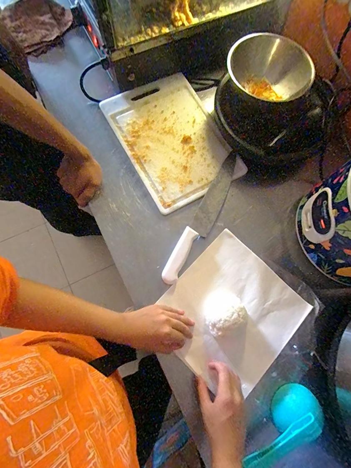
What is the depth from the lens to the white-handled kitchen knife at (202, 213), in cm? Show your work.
Opposite edges: (236, 158), (165, 283)
Real span across the view: about 33.1 cm
Span in pixels = sqrt((236 - 165)^2 + (283 - 158)^2) = 144 px
Focal length: about 240 px
Depth = focal length * real span / span in pixels = 240 * 33.1 / 144 = 55.2 cm
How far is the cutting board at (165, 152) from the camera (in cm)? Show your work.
Opposite edges: (138, 86), (202, 197)
Real span across the view: about 32.0 cm
Span in pixels = sqrt((202 - 138)^2 + (197 - 86)^2) = 128 px
Depth = focal length * real span / span in pixels = 240 * 32.0 / 128 = 60.0 cm
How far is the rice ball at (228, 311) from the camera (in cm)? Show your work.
Opposite edges: (205, 323), (242, 304)
Real span across the view: about 8.6 cm
Span in pixels = sqrt((242 - 205)^2 + (323 - 304)^2) = 42 px
Depth = focal length * real span / span in pixels = 240 * 8.6 / 42 = 49.1 cm
